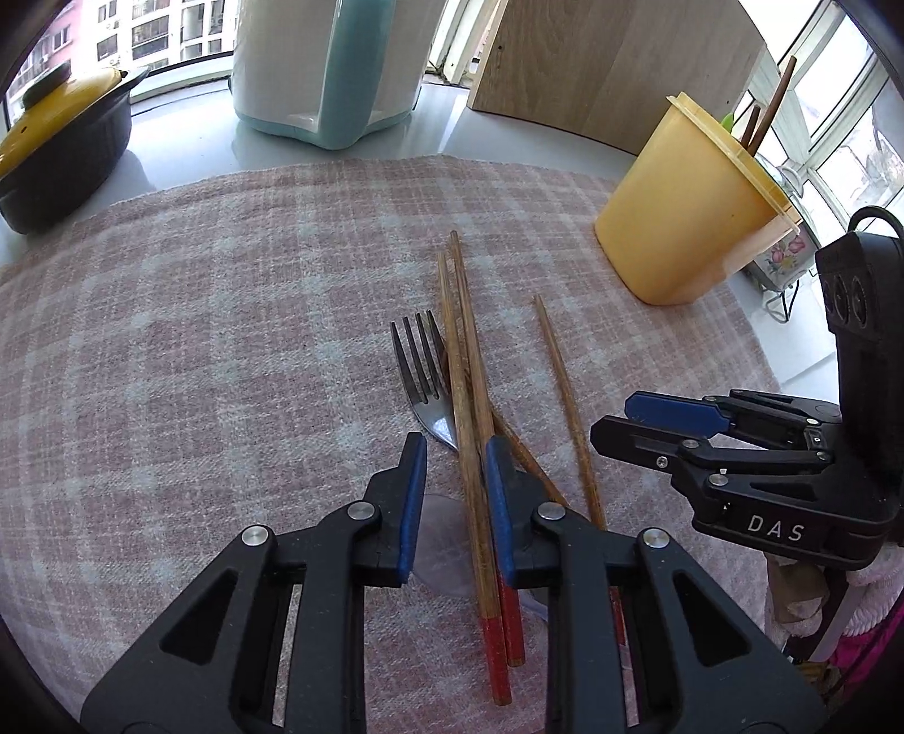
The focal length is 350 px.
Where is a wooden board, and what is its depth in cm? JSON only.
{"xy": [588, 72], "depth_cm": 29.9}
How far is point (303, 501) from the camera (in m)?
0.116
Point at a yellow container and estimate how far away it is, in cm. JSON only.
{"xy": [695, 207], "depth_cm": 16.3}
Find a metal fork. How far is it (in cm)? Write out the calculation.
Position in the image: (428, 396)
Edges: (405, 388), (444, 379)
Apparent span = sqrt((444 - 405)^2 + (388 - 379)^2) = 40 px
Real span ≈ 1.8 cm
Depth = focal length * real span / apparent span = 350 * 1.8 / 40 = 15.8 cm
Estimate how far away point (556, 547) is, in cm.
6.6
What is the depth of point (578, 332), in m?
0.199
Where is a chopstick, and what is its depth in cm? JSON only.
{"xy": [469, 459], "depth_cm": 13.6}
